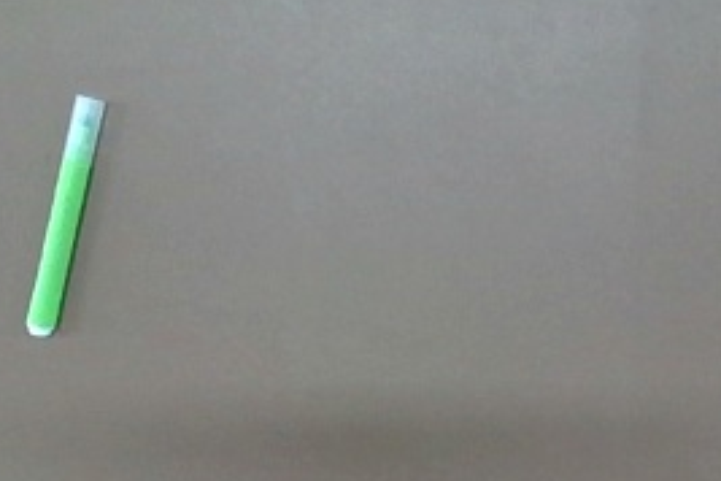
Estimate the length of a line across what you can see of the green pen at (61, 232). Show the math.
Real size ≈ 13.1 cm
Opposite edges: (39, 336), (91, 99)
Size in the image = √((91 − 39)² + (336 − 99)²) = 243 px
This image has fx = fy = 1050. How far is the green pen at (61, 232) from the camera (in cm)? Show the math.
Distance from the camera = focal length × real size ÷ size in the image = 1050 × 13.1 ÷ 243 = 56.6 cm
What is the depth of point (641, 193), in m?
0.555
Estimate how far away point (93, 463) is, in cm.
58.6
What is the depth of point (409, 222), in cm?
56.1
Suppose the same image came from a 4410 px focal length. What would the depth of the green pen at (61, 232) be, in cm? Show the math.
Distance from the camera = focal length × real size ÷ size in the image = 4410 × 13.1 ÷ 243 = 237.7 cm
